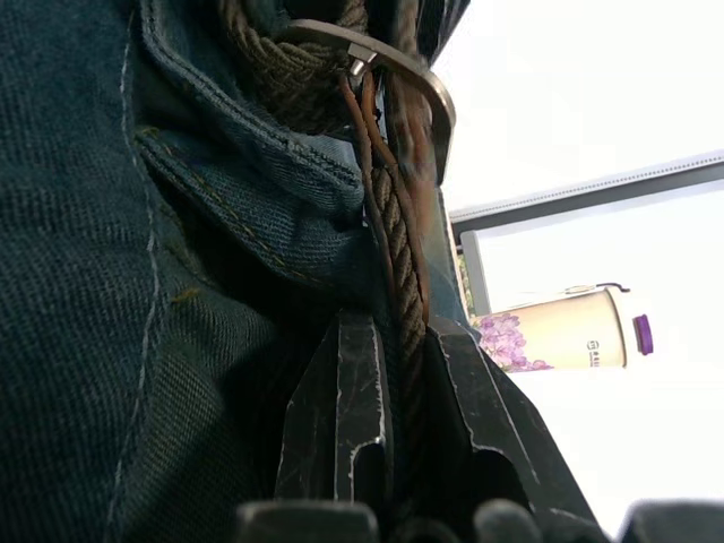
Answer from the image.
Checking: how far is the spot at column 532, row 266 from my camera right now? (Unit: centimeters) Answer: About 78.4 cm from the camera.
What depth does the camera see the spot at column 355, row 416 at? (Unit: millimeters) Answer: 63 mm.
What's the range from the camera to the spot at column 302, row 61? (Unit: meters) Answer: About 0.092 m.
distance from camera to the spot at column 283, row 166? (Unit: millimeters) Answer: Looks like 91 mm.
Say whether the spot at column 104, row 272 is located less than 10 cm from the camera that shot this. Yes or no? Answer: Yes.
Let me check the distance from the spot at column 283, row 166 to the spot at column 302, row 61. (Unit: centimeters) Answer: 2.3 cm
